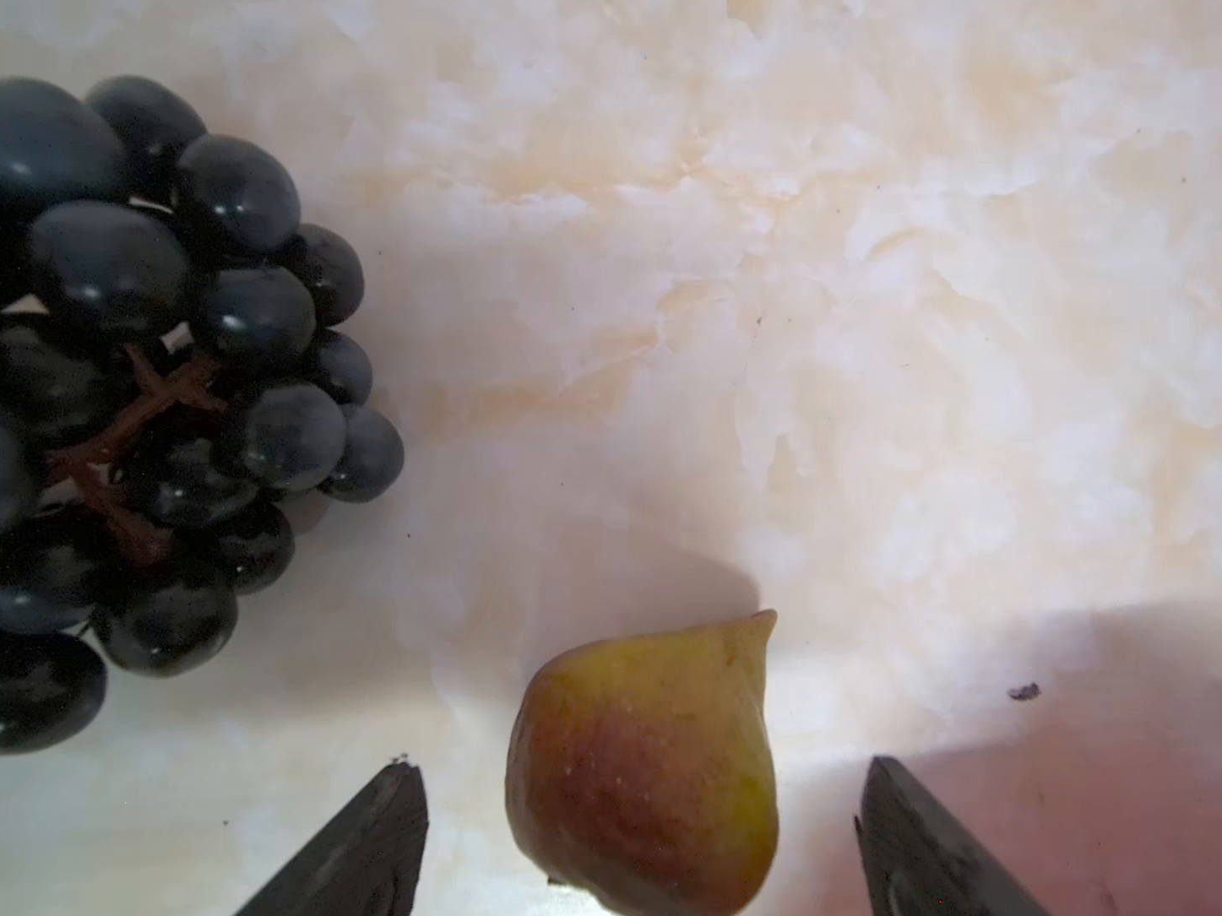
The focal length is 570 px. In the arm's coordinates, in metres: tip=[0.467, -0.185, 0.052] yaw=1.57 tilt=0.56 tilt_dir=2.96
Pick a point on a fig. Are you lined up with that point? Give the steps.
Fig: pixel (651, 691)
Spot straight below the gripper: (634, 797)
Gap right in the picture ≈ 0.003 m
Gap up in the picture ≈ 0.017 m
Picture right, in the arm's axes = (cos(yaw), sin(yaw)) = (cos(1.57), sin(1.57)) = (0.001, 1.000)
Picture up, in the arm's axes = (-sin(yaw), cos(yaw)) = (-1.000, 0.001)
Move = gap right × picture right + gap up × picture up = 0.003 × (0.001, 1.000) + 0.017 × (-1.000, 0.001) = (-0.017, 0.003) m
Goal = tip + move = (0.467, -0.185) + (-0.017, 0.003) = (0.450, -0.182) m
Distance to move = √((-0.017)² + 0.003²) = 0.017 m
Lined up (within 0.02 m)? 0.017 < 0.02, so yes
